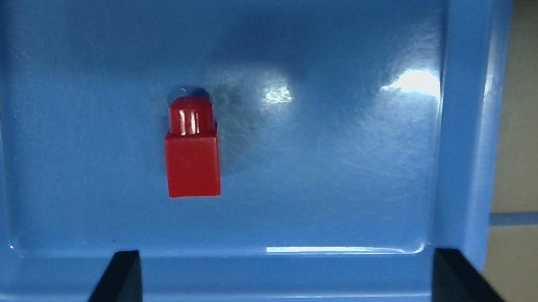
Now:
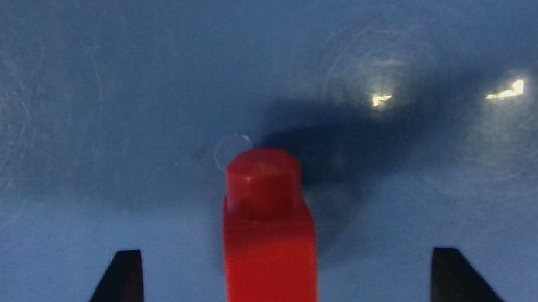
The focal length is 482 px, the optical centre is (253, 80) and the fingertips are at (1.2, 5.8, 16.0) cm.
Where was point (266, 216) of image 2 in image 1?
[191, 133]
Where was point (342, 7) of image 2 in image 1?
[243, 9]
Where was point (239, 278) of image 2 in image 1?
[174, 166]
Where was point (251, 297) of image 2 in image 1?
[181, 178]
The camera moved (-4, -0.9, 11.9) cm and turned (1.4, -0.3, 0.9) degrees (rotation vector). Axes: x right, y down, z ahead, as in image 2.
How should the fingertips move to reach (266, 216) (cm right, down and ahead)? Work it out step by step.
In image 1: (191, 133)
Lens distortion: small
With the camera's turn undone = (191, 133) rotated by (-1.4, 0.3, -0.9) degrees = (194, 146)
Parallax in x = 194 - 266 = -72 px
Pixels from centre = 194 - 253 = -59 px
Depth = (focal length × move right - pixels from centre × move ahead) / parallax = (482 × (-4) - (-59) × 11.9) / (-72) = (-1928 - (-702.1)) / (-72) = -1225.9 / (-72) = 17.0 cm
Right of the camera = (x - centre x) × depth / focal length = (266 - 253) × 17.0 / 482 = 0.5 cm
Down from the camera = (y - centre y) × depth / focal length = (216 - 80) × 17.0 / 482 = 4.8 cm
Offset = (right, down, depth) - fingertips = (0.5, 4.8, 17.0) - (1.2, 5.8, 16.0) = (-0.7, -1.0, 1.0) cm
Is that point where the fingertips would close? maybe
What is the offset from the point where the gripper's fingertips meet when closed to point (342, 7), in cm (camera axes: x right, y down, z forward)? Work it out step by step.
In image 1: (243, 9)
Lens distortion: small
With the camera's turn undone = (243, 9) rotated by (-1.4, 0.3, -0.9) degrees = (245, 21)
Parallax in x = 245 - 342 = -97 px
Pixels from centre = 245 - 253 = -8 px
Depth = (focal length × move right - pixels from centre × move ahead) / parallax = (482 × (-4) - (-8) × 11.9) / (-97) = (-1928 - (-95.2)) / (-97) = -1832.8 / (-97) = 18.9 cm
Right of the camera = (x - centre x) × depth / focal length = (342 - 253) × 18.9 / 482 = 3.5 cm
Down from the camera = (y - centre y) × depth / focal length = (7 - 80) × 18.9 / 482 = -2.9 cm
Offset = (right, down, depth) - fingertips = (3.5, -2.9, 18.9) - (1.2, 5.8, 16.0) = (2.3, -8.7, 2.9) cm
Is that point where the fingertips would close? no
